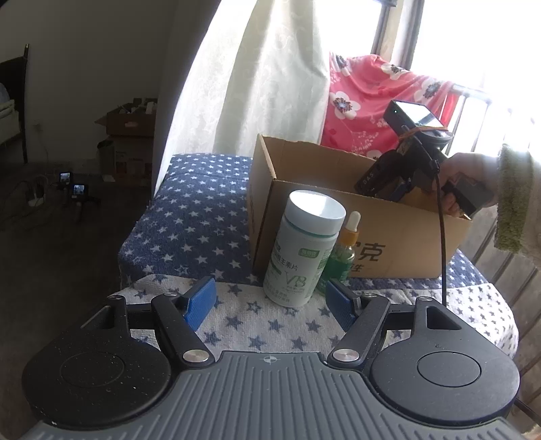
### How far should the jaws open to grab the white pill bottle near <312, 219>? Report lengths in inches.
That'd be about 1.9 in.

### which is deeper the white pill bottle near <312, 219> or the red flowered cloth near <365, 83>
Looks like the red flowered cloth.

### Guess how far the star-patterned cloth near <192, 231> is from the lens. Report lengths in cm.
31.8 cm or so.

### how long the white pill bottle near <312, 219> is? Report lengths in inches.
It's about 4.5 in long.

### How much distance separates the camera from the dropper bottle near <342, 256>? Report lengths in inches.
The dropper bottle near <342, 256> sits about 9.9 in away.

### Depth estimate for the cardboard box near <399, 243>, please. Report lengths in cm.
Looks like 28.6 cm.

